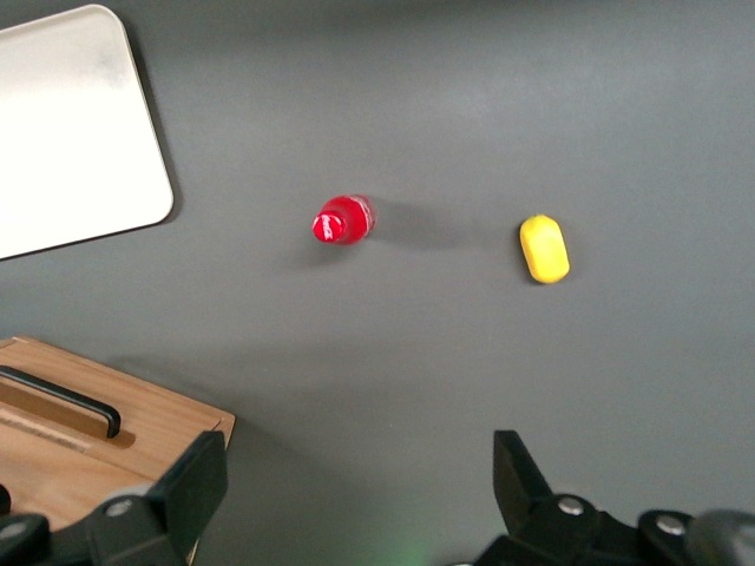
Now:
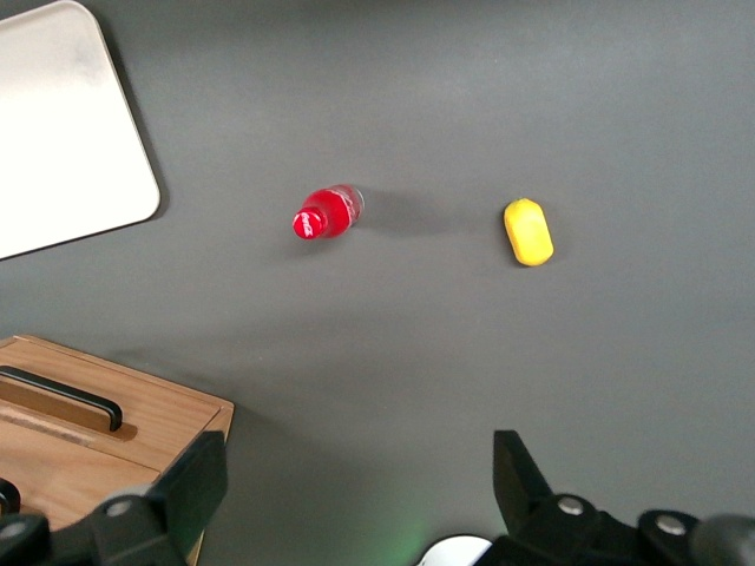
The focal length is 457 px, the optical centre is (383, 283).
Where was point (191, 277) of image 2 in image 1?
[199, 283]
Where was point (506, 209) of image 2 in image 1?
[523, 225]
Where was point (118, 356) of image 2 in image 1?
[119, 362]
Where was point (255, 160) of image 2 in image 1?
[271, 168]
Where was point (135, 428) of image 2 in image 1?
[132, 436]
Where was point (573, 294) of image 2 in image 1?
[588, 313]
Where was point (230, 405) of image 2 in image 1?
[231, 417]
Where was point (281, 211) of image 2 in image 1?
[296, 219]
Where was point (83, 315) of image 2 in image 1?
[85, 318]
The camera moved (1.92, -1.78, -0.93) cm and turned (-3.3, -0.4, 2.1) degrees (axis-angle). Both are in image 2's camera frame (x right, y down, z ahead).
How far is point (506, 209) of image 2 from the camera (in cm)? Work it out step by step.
In image 1: (523, 225)
Lens distortion: small
With the camera's turn undone = (523, 225) rotated by (3.3, 0.4, -2.1) degrees = (525, 193)
Disparity in x = 525 − 506 = 19 px
Pixels from centre = 525 − 383 = 142 px
Depth = (focal length × move right − pixels from centre × move ahead) ÷ disparity = (457 × 1.92 − 142 × (-0.93)) ÷ 19 = (877.44 − (-132.06)) ÷ 19 = 1009.5 ÷ 19 = 53.1 cm
